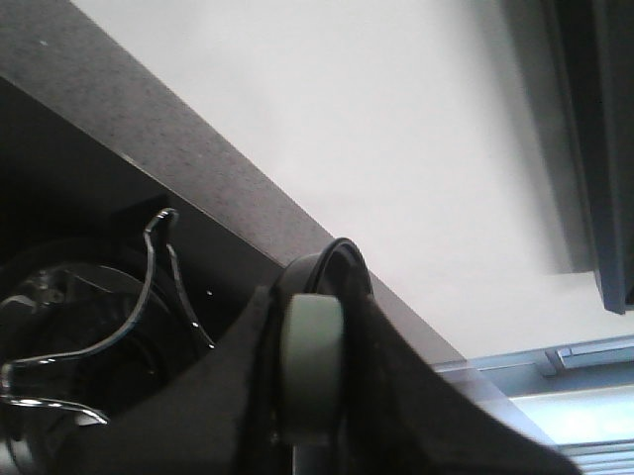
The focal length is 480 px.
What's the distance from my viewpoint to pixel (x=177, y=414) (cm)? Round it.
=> Roughly 7 centimeters from the viewpoint.
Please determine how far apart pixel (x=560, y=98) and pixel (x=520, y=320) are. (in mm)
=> Around 621 millimeters.
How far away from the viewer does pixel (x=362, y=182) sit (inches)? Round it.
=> Roughly 22 inches.
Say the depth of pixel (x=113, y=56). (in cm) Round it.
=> Roughly 39 centimeters.
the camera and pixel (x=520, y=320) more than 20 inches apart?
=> yes
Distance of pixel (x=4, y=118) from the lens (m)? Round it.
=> About 0.29 meters from the camera.
